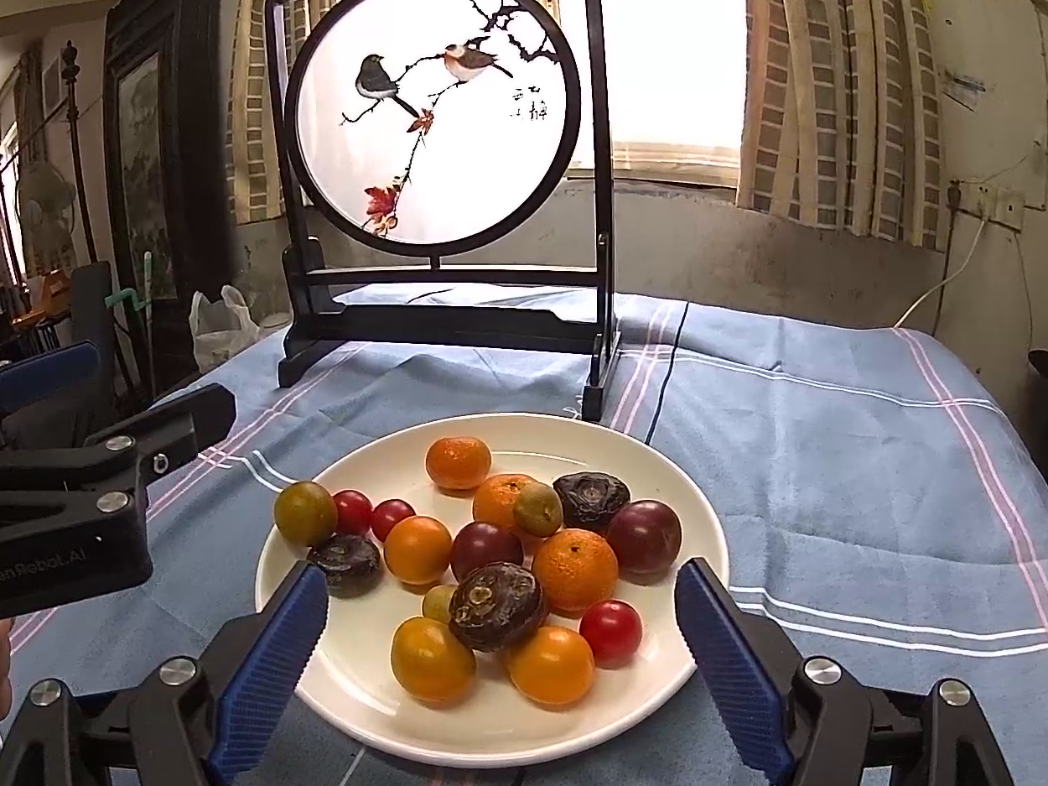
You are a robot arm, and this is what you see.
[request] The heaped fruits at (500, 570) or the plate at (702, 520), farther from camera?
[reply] The plate
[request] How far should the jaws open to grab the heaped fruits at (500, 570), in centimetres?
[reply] 4.3 cm
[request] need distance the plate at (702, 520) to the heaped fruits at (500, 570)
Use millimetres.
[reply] 121 mm
